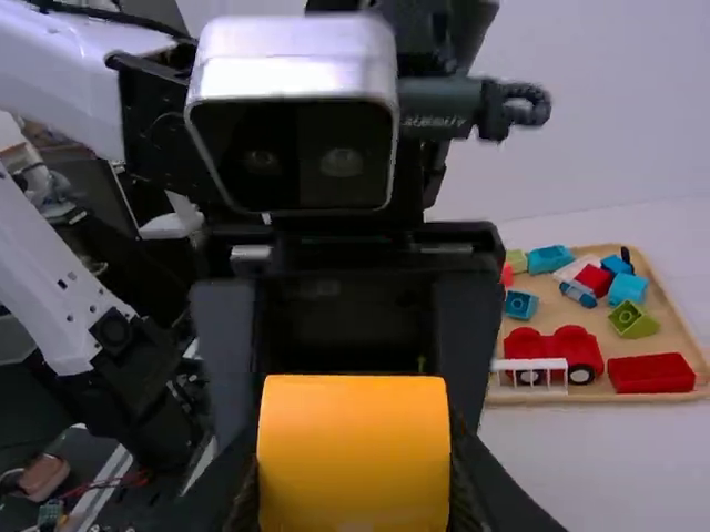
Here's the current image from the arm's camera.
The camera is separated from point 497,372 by 445 millimetres.
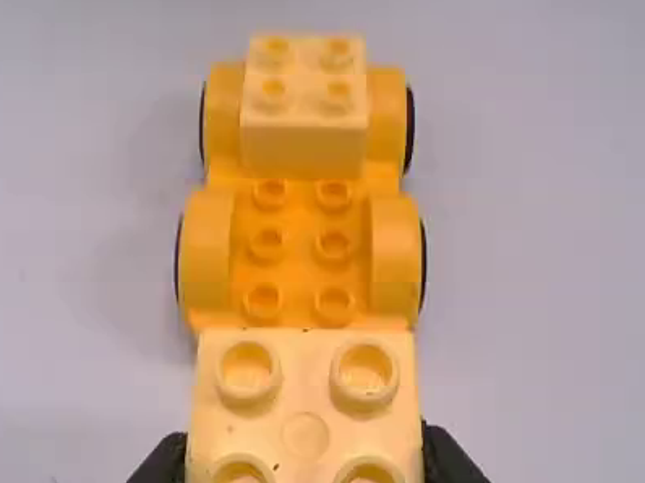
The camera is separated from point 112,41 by 230 millimetres.
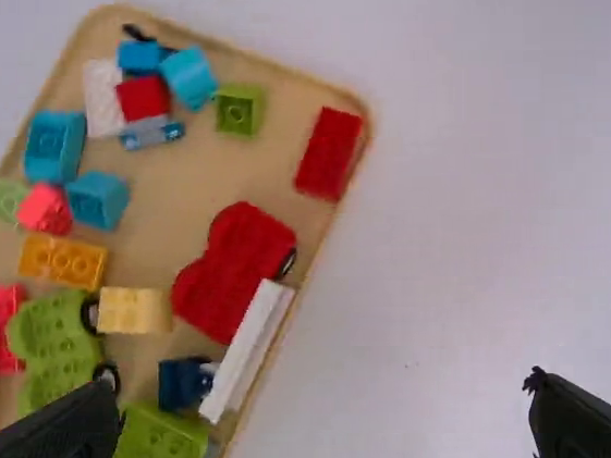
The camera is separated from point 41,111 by 366 millimetres.
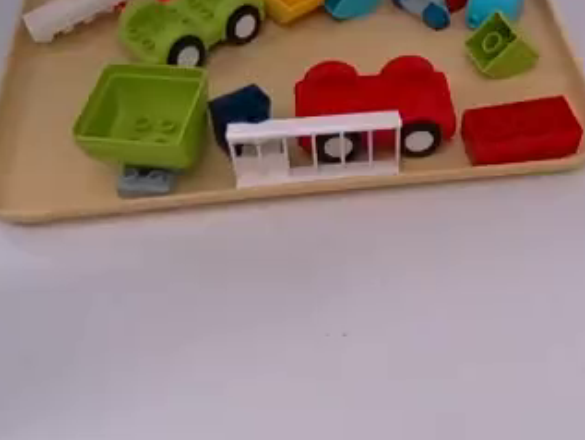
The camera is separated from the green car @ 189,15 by 503 millimetres.
